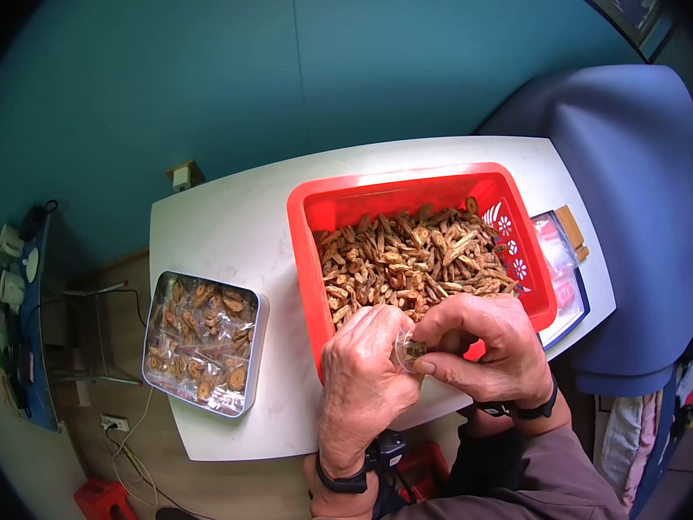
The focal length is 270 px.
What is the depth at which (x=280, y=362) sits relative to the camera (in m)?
0.364

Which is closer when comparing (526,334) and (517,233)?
(526,334)

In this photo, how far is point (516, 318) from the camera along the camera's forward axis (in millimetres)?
144

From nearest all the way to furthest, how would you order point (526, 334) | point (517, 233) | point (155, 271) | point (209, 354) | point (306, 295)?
point (526, 334), point (306, 295), point (517, 233), point (209, 354), point (155, 271)

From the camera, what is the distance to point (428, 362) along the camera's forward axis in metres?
0.175

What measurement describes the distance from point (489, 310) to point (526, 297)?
21.8 cm

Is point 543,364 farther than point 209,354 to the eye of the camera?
No

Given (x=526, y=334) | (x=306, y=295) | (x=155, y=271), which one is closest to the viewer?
(x=526, y=334)

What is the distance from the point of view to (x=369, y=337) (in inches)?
7.22

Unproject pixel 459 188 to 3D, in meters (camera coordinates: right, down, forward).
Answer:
(0.152, -0.097, 0.327)

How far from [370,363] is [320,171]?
360 mm

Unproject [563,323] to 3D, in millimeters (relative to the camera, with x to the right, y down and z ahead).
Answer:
(423, 122, 378)

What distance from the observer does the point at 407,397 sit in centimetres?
17.9

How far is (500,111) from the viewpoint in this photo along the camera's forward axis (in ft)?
1.877

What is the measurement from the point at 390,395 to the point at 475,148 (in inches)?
20.25

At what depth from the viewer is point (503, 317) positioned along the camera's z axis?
0.145m

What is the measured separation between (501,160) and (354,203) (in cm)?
39.1

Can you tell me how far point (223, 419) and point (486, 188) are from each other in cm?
54.1

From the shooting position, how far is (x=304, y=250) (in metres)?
0.268

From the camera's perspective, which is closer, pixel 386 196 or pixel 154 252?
pixel 386 196

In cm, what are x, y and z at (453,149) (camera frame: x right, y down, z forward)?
(21.6, -22.4, 47.5)

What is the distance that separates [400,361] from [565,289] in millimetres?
440

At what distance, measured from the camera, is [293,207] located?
0.281 m
